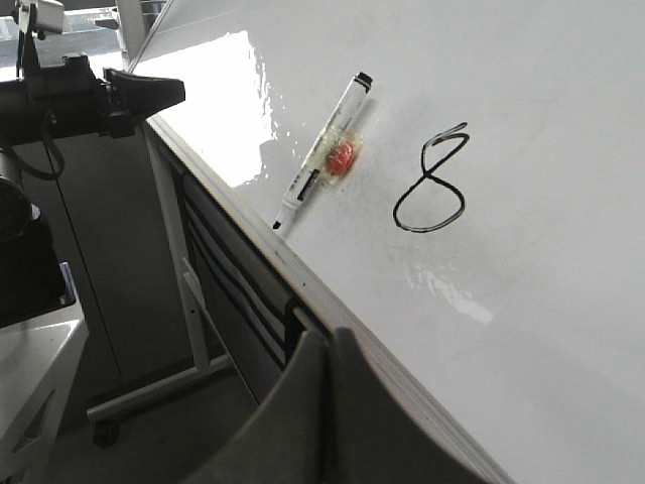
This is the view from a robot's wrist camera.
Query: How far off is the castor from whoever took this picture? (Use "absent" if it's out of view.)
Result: Relative to the camera, the castor sits at a depth of 1.316 metres.
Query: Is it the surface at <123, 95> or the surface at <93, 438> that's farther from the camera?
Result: Of the surface at <123, 95> and the surface at <93, 438>, the one with the larger depth is the surface at <93, 438>.
